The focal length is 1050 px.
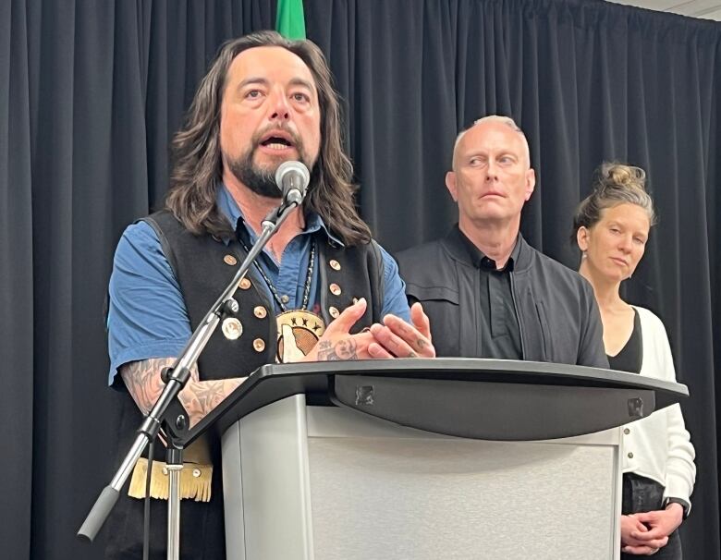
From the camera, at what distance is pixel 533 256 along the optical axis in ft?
10.1

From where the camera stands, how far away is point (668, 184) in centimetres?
411

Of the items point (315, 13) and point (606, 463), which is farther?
point (315, 13)

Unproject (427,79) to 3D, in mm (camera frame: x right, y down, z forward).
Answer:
(236, -709, 3693)

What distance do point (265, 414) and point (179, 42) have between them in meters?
2.18

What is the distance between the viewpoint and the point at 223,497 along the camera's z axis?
5.16 feet

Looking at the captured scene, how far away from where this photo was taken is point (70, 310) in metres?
2.92

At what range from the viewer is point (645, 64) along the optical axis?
4.18m

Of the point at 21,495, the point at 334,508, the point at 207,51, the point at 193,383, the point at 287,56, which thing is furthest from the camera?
the point at 207,51

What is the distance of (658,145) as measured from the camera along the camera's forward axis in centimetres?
415

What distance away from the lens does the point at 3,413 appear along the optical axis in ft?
9.11

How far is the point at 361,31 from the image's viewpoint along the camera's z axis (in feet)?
11.7

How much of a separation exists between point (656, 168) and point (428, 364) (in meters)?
3.17

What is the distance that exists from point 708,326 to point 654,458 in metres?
1.07

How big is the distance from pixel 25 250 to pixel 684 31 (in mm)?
2768

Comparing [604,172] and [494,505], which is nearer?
[494,505]

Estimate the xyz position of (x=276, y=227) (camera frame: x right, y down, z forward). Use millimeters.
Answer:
(-119, -74, 1485)

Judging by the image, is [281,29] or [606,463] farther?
[281,29]

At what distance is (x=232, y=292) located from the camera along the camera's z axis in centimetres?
143

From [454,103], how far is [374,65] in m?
0.32

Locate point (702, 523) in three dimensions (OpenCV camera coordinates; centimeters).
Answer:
(130, 92, 396)

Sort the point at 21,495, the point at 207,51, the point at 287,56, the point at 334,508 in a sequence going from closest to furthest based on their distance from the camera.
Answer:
the point at 334,508
the point at 287,56
the point at 21,495
the point at 207,51

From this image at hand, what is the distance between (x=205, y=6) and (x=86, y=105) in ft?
1.80
